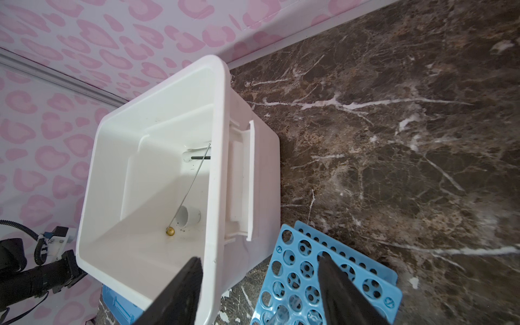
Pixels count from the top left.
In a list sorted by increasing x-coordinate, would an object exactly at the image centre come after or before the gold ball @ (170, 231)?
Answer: after
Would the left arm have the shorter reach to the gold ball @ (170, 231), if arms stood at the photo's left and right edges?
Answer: yes
